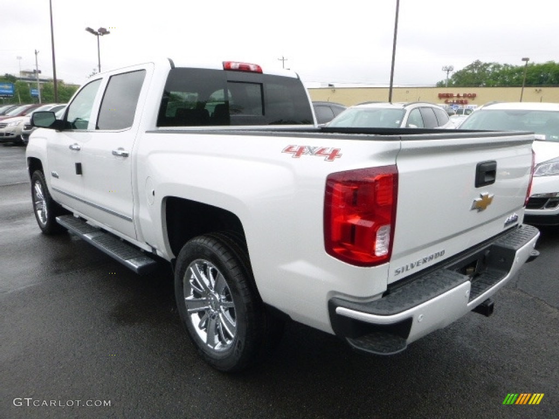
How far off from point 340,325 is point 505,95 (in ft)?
187

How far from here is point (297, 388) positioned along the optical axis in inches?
104

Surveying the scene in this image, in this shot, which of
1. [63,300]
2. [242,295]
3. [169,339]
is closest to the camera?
[242,295]

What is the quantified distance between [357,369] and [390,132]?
2.08 metres

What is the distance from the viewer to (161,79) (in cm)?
331

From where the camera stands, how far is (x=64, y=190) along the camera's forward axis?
464 cm

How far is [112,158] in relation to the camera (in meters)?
3.53

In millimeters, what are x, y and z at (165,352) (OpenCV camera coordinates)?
(-789, 989, 3021)

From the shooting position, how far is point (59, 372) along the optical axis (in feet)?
9.16

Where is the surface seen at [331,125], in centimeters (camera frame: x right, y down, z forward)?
(106, -171, 886)

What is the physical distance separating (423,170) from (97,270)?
3693mm

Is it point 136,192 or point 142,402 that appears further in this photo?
point 136,192

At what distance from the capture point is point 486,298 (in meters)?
2.54

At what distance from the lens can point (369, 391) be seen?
2617 mm

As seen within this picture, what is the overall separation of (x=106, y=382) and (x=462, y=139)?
8.20 feet

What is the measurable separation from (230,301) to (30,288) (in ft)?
8.11

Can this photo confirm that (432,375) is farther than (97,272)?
No

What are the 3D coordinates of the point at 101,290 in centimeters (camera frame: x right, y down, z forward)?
(-165, 75, 405)

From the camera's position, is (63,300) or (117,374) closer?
(117,374)

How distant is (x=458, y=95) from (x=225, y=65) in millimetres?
57060

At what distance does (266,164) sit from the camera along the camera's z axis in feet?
7.39

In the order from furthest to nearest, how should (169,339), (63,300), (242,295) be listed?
(63,300), (169,339), (242,295)

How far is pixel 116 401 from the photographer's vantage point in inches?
99.7
